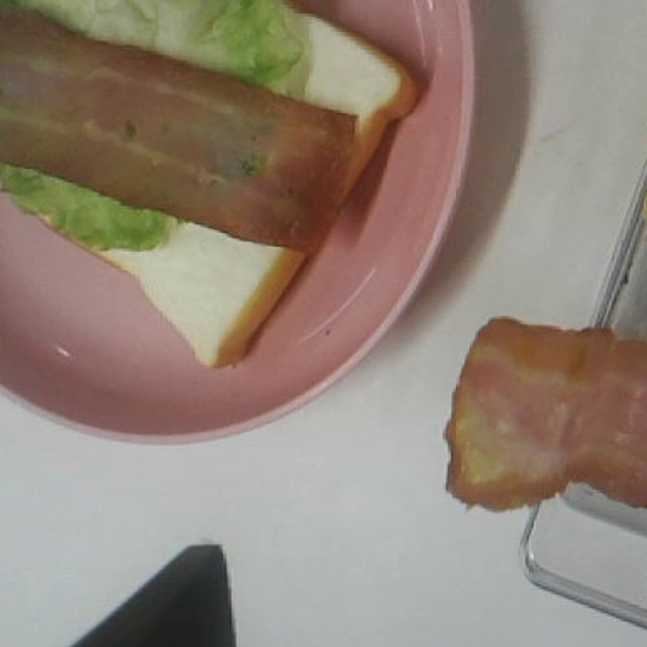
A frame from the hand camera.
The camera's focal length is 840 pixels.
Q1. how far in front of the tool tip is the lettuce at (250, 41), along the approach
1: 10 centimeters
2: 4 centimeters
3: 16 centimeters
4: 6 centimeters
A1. 3

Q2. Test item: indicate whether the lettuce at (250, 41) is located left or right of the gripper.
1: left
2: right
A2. 1

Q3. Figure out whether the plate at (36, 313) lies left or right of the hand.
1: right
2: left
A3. 2

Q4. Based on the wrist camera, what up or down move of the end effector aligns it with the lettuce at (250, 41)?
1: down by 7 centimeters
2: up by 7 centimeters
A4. 2

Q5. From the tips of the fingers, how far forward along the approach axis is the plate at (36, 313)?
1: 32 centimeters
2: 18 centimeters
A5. 2

